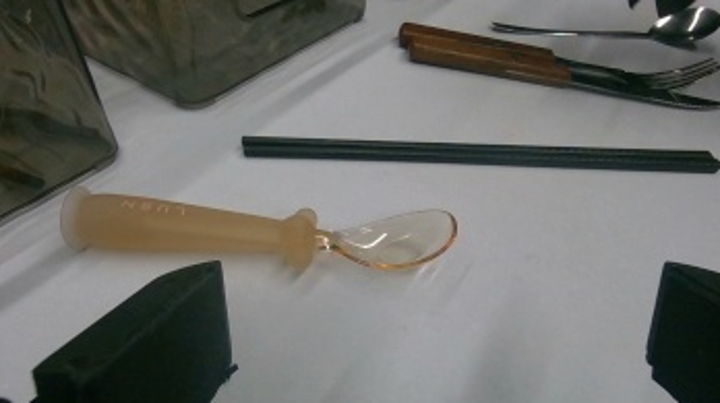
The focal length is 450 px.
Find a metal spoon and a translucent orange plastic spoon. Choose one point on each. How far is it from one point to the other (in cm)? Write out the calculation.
Metal spoon: at (681, 27), depth ≈ 33.1 cm
Translucent orange plastic spoon: at (108, 222), depth ≈ 14.3 cm
Gap across the image ≈ 34.3 cm
Depth gap = 33.1 - 14.3 = 18.8 cm
Total distance = sqrt(gap across the image^2 + depth gap^2) = sqrt(34.3^2 + 18.8^2) = 39.1 cm
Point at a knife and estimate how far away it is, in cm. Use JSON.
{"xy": [507, 63], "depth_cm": 26.0}
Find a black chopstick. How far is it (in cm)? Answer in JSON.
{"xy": [520, 156], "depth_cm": 21.2}
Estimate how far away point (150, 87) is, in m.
0.21
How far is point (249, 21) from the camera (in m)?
0.21
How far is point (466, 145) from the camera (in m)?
0.21
